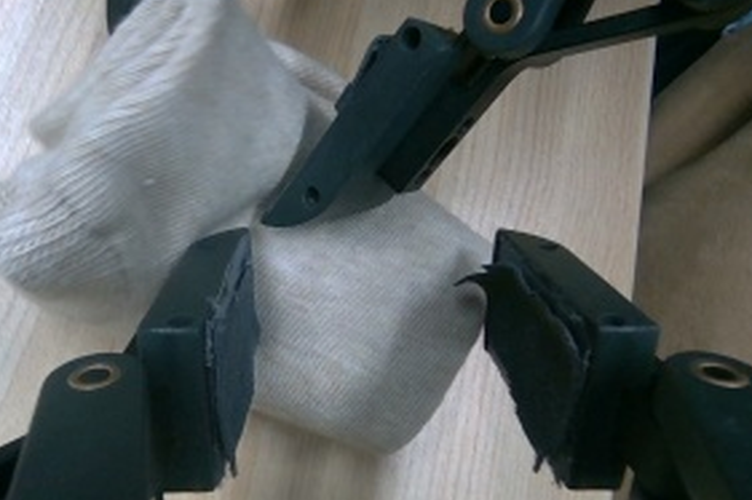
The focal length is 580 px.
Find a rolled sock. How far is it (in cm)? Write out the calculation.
Location: (351, 327)
Edge pixels: (68, 89), (437, 403)
Apparent span = √((437 - 68)² + (403 - 89)²) = 485 px
Physical span ≈ 7.7 cm
Depth = focal length × physical span / apparent span = 580 × 7.7 / 485 = 9.2 cm
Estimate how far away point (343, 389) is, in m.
0.10
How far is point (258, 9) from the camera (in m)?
0.13
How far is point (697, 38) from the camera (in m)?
0.23
